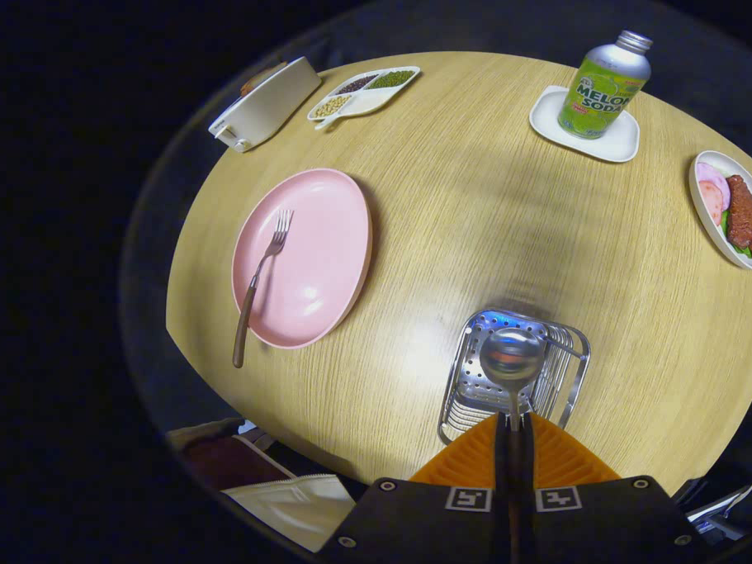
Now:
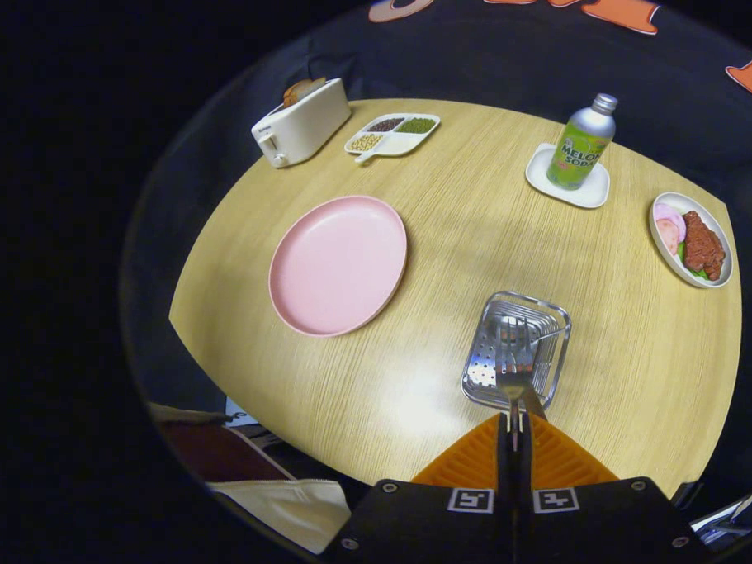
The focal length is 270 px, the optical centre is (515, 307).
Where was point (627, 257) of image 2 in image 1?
[662, 227]
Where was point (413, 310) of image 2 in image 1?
[390, 306]
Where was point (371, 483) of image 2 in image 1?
[369, 482]
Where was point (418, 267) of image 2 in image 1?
[391, 248]
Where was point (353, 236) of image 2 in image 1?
[315, 217]
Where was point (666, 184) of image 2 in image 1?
[705, 141]
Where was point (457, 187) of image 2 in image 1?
[440, 139]
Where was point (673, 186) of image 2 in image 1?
[714, 144]
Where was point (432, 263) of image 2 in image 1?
[408, 241]
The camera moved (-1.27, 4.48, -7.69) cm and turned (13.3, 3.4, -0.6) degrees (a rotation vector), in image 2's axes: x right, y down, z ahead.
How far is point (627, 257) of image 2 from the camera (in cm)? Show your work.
Match in image 1: (662, 227)
Lens distortion: too large to triangulate
Estimated depth: about 36.1 cm
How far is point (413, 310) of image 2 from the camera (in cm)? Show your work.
Match in image 1: (390, 306)
Lens distortion: too large to triangulate
Estimated depth: about 29.4 cm
